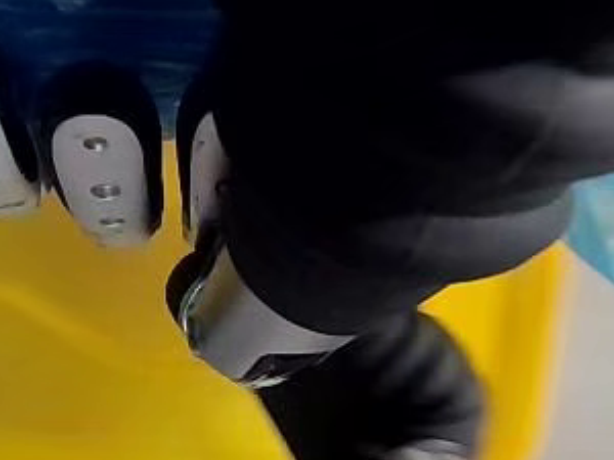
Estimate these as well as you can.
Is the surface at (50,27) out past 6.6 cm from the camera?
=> Yes
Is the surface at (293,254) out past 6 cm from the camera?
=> Yes
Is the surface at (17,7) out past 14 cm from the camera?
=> No
